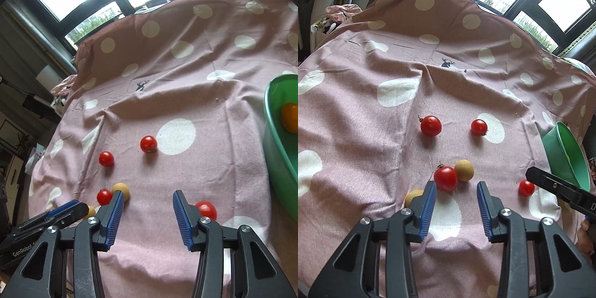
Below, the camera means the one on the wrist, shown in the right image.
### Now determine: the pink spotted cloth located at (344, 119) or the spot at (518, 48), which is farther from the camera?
the spot at (518, 48)

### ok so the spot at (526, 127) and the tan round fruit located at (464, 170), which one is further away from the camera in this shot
the spot at (526, 127)

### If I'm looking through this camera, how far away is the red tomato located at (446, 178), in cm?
15.7 cm

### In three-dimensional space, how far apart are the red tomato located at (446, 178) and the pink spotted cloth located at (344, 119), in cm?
15.1 cm

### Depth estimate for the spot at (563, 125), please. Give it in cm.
28.6 cm

